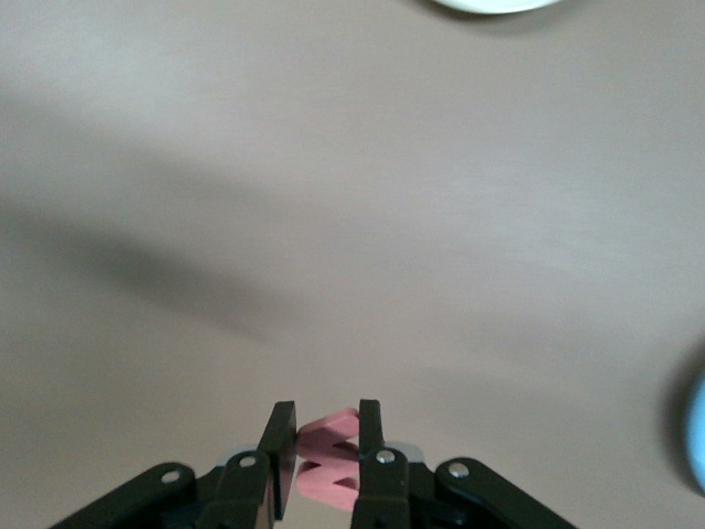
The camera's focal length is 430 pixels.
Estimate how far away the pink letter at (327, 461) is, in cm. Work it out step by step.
Real span ≈ 3.3 cm
Edge pixels: (327, 417), (327, 504)
Span in pixels = 504 − 417 = 87 px
Depth = focal length × real span / span in pixels = 430 × 3.3 / 87 = 16.3 cm
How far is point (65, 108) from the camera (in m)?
0.338
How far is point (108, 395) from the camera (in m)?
0.378
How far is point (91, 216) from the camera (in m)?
0.352
